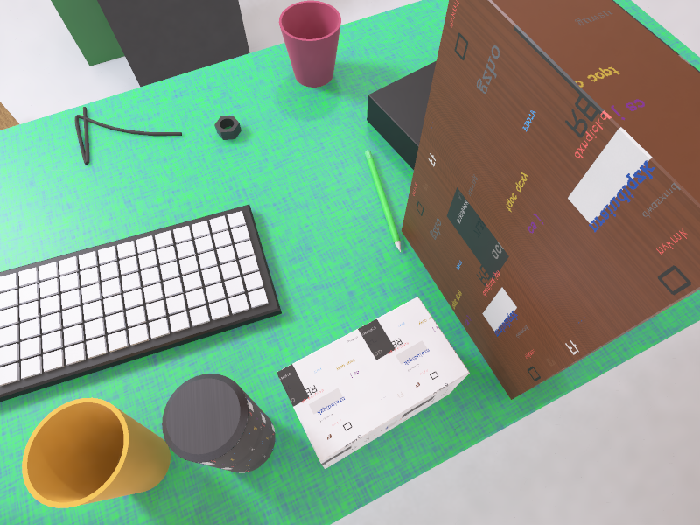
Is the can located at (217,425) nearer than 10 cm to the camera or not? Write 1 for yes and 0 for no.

0

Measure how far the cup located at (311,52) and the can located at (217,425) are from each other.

About 43.7 cm

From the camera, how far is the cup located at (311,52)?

About 54.4 cm

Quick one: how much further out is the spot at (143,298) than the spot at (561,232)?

About 18.5 cm

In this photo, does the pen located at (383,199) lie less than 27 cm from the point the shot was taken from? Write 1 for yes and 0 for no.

0

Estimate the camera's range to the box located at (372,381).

About 34.5 cm

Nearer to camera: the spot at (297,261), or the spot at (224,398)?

The spot at (224,398)

